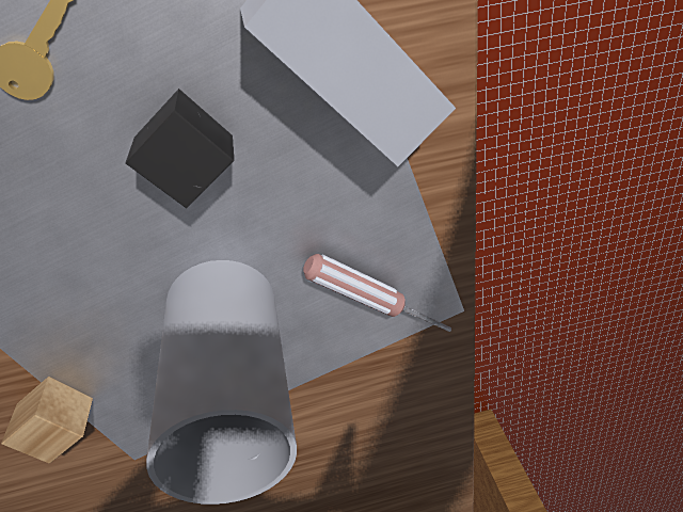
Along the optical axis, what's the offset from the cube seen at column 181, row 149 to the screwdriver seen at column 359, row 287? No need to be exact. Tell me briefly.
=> Approximately 9 cm.
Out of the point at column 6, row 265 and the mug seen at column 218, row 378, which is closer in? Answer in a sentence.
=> Pretty sure it's the mug seen at column 218, row 378.
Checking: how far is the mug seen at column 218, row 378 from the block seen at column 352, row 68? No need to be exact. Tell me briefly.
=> Just about 15 cm.
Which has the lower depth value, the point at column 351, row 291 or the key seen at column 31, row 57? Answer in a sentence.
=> The key seen at column 31, row 57 is closest.
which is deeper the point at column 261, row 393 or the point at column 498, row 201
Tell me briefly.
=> The point at column 498, row 201.
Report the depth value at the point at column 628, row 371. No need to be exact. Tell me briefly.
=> Close to 163 cm.
